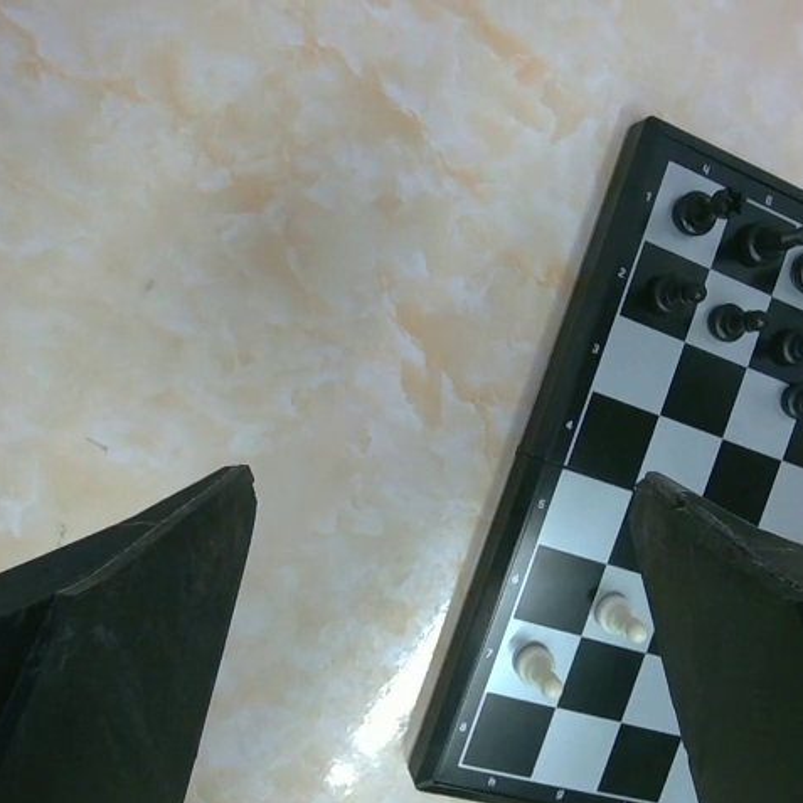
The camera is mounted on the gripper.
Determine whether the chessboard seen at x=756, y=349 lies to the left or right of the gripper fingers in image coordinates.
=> right
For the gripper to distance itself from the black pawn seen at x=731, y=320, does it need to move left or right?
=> left
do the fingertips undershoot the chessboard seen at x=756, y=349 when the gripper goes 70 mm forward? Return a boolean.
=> True
